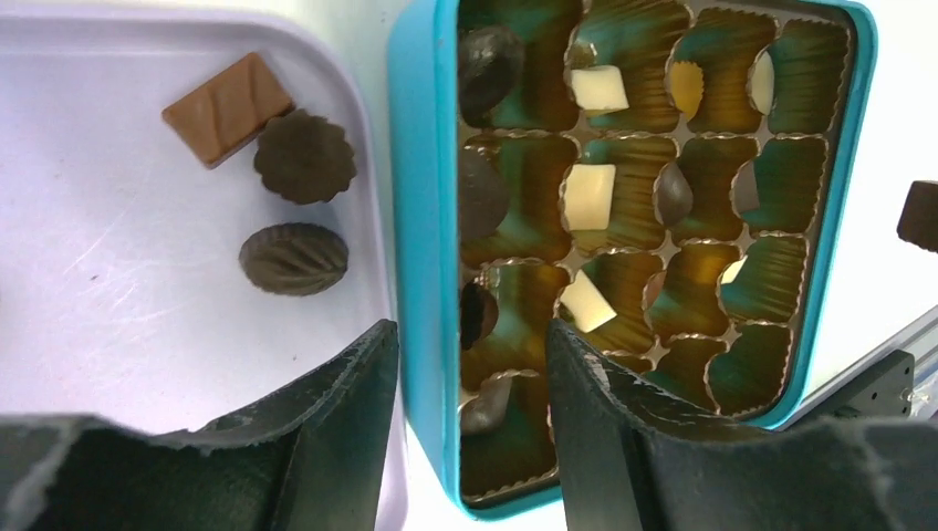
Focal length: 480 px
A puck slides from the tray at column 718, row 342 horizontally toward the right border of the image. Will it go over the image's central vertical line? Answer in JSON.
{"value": "no"}
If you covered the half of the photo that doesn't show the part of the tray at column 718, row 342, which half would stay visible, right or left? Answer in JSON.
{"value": "right"}
